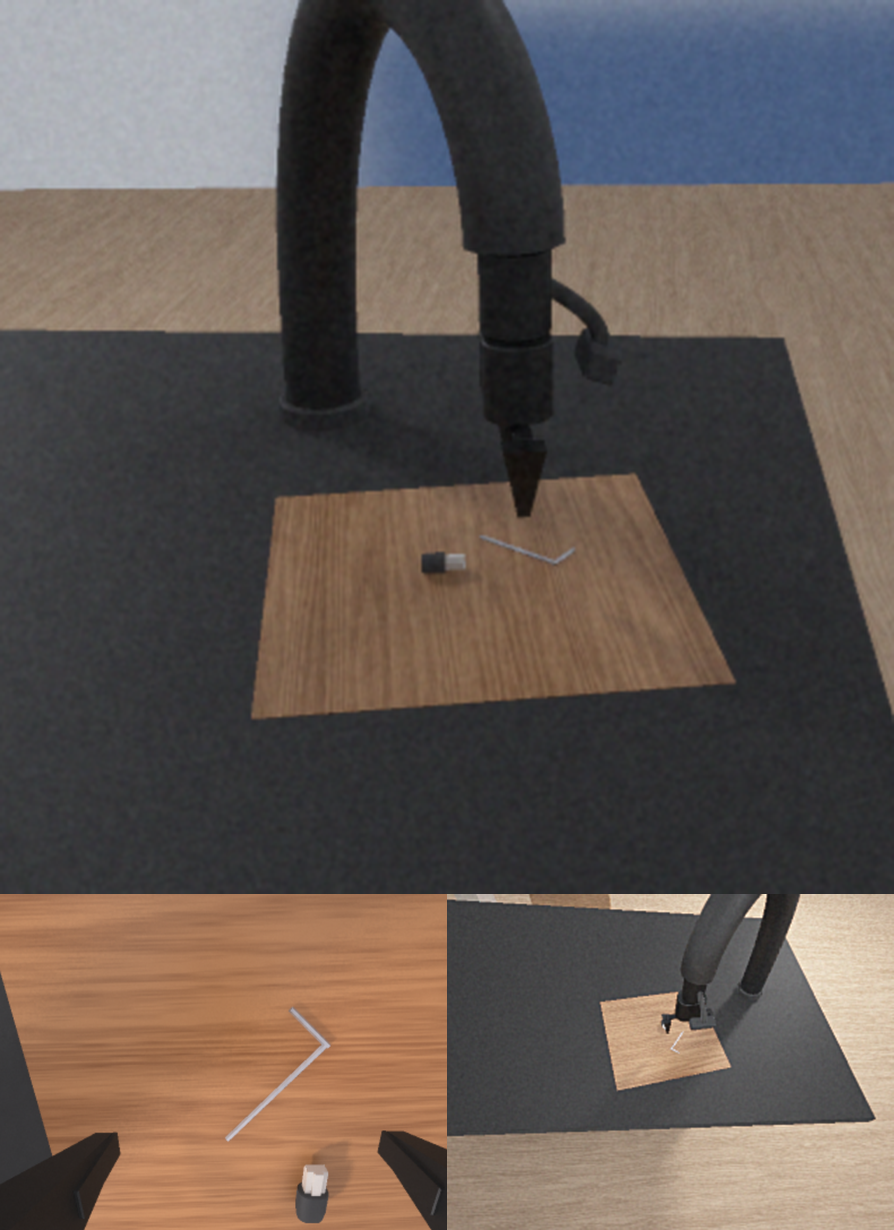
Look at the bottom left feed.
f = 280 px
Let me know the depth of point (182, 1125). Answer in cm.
About 15.7 cm.
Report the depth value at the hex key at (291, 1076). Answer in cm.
About 14.6 cm.
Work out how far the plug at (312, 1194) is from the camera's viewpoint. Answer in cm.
About 15.6 cm.
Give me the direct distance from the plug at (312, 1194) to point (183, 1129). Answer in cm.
About 8.1 cm.
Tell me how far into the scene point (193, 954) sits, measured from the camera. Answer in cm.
About 13.1 cm.
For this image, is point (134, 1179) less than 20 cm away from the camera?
Yes.
